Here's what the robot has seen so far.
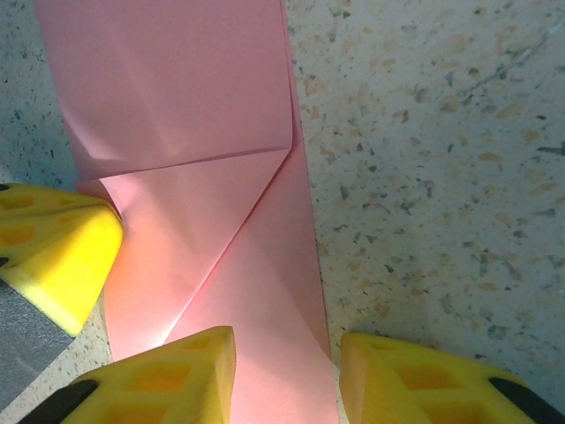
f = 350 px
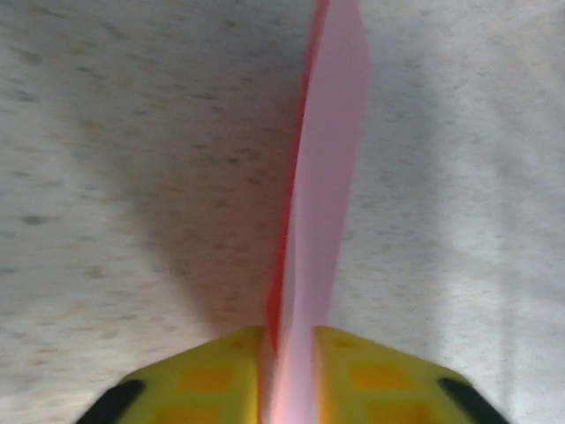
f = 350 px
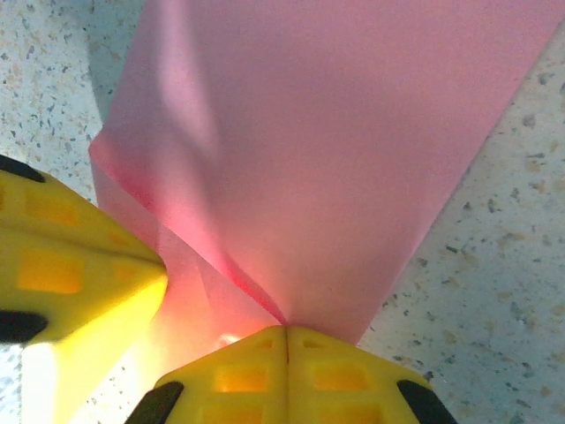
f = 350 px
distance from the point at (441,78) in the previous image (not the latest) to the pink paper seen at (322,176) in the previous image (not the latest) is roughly 120 mm
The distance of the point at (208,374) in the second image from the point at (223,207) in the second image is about 78 mm.
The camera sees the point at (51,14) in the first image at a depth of 129 mm.
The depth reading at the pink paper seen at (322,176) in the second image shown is 168 mm.
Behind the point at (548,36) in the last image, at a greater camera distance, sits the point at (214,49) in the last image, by 26 mm.
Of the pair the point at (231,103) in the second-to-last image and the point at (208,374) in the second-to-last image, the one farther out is the point at (231,103) in the second-to-last image.
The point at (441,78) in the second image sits 221 mm from the camera.
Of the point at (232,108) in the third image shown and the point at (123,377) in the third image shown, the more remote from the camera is the point at (123,377) in the third image shown.
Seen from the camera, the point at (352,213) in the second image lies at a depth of 182 mm.
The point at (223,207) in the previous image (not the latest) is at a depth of 140 mm.
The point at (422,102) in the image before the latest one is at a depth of 211 mm.
